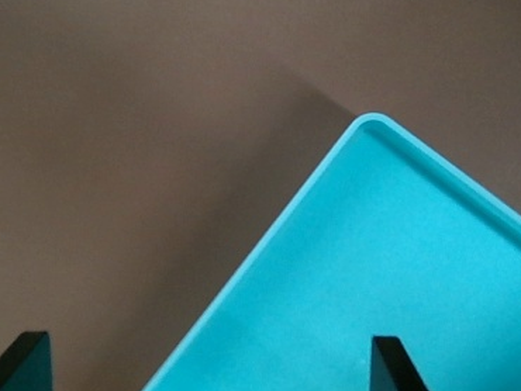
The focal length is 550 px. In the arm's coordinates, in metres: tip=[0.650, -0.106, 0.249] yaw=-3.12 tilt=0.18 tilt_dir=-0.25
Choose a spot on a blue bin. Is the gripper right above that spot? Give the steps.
Blue bin: at (390, 245)
Going straight down, the gripper lands at: (290, 206)
Gap right in the picture: about 0.073 m
Gap up in the picture: about -0.029 m
Picture right, in the arm's axes = (cos(yaw), sin(yaw)) = (cos(-3.12), sin(-3.12)) = (-1.000, -0.022)
Picture up, in the arm's axes = (-sin(yaw), cos(yaw)) = (0.022, -1.000)
Move = gap right * picture right + gap up * picture up = 0.073 * (-1.000, -0.022) + (-0.029) * (0.022, -1.000) = (-0.074, 0.027) m
Target = tip + move = (0.650, -0.106) + (-0.074, 0.027) = (0.576, -0.079) m
Distance to move = sqrt((-0.074)^2 + 0.027^2) = 0.079 m
Lined up (within 0.02 m)? 0.079 >= 0.02, so no
